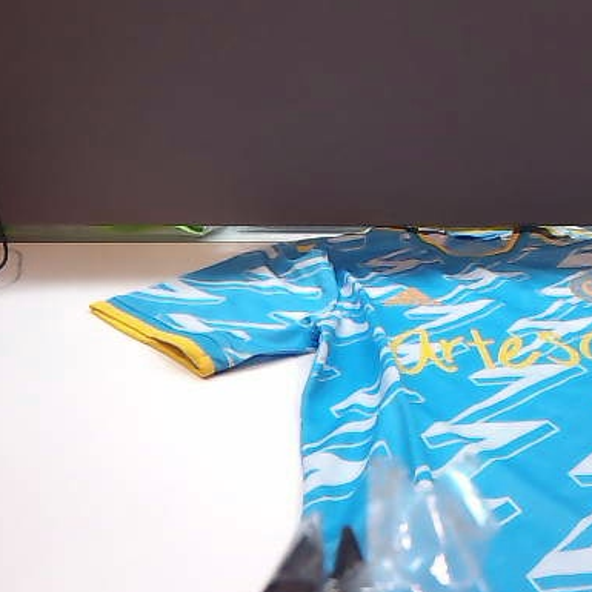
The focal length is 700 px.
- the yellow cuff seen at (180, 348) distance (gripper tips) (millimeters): 445
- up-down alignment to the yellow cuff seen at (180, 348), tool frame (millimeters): down: 218
